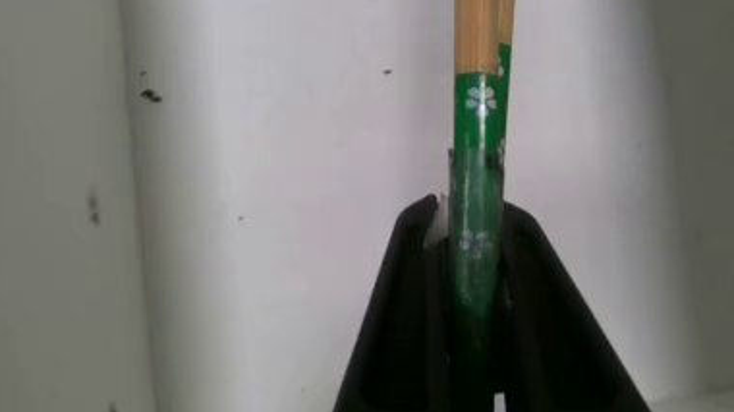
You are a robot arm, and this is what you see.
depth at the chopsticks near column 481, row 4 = 9.3 centimetres
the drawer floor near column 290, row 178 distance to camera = 25.4 centimetres
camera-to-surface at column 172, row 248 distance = 25.0 centimetres
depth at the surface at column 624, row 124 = 26.6 centimetres
